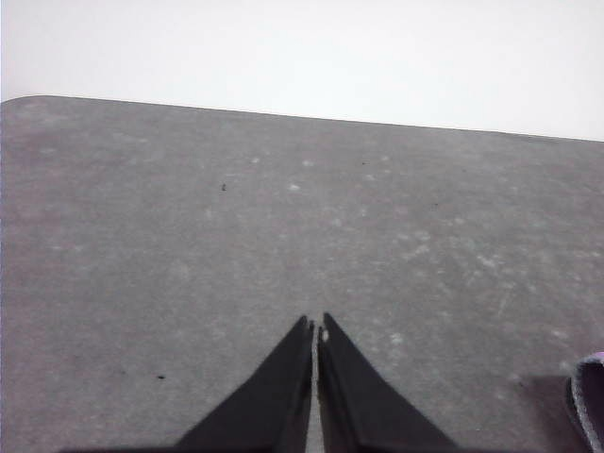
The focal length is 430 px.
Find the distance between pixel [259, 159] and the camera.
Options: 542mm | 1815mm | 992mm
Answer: 542mm
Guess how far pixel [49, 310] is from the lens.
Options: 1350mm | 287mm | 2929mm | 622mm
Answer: 287mm
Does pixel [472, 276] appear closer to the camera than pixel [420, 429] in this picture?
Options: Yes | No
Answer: No
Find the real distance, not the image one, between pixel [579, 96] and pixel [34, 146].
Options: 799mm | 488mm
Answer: 799mm
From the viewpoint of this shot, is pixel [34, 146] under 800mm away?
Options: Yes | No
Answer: Yes
